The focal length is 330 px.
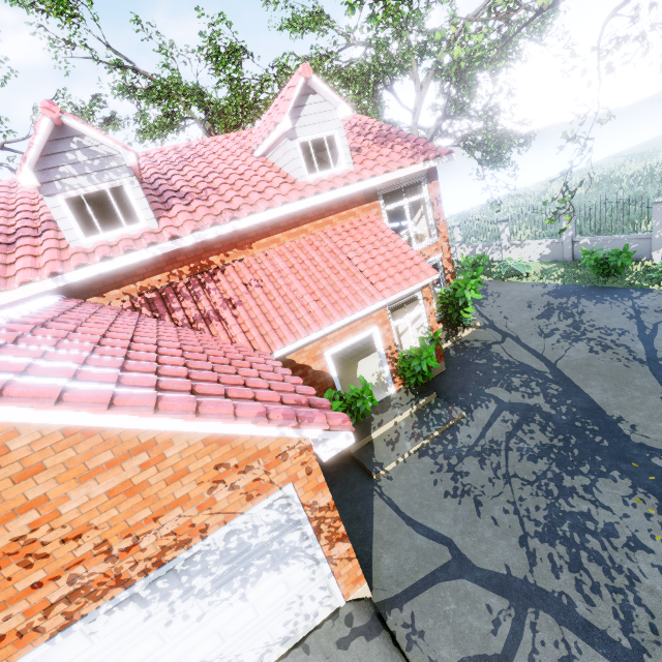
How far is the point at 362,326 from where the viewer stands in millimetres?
9133

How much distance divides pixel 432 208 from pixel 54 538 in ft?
41.9

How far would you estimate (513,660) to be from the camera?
170 inches

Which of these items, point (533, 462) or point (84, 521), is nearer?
point (84, 521)

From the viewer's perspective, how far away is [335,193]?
9641 mm

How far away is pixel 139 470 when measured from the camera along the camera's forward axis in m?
3.47

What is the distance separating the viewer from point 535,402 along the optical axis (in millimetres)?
8391

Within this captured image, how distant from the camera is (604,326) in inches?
415

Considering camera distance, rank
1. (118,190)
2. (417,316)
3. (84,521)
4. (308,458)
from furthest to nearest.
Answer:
(417,316) → (118,190) → (308,458) → (84,521)

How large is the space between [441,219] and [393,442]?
8.45 metres

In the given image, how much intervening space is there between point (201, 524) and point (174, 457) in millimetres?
960

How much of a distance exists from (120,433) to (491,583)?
5.75 metres

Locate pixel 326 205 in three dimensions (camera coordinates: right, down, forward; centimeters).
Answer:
(-14, -389, 1023)

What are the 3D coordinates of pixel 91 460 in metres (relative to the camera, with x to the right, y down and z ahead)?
(-2.35, 1.28, 3.25)

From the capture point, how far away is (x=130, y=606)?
3799mm

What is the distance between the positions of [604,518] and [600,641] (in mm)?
1892

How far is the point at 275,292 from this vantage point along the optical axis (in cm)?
874

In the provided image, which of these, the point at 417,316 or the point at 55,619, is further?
the point at 417,316

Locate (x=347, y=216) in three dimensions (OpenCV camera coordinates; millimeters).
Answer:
(515, -3669, 10625)

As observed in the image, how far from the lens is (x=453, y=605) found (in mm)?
5039

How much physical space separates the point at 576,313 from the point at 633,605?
965cm

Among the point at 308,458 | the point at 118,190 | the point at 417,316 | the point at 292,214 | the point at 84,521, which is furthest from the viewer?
the point at 417,316

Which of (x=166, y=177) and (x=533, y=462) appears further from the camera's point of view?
(x=166, y=177)
